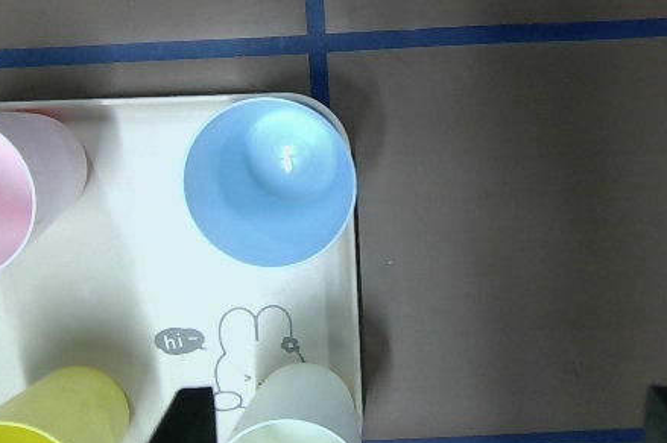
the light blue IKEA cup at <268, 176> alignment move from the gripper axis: left by 78 mm; up by 15 mm
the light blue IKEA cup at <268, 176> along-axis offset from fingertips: 234 mm
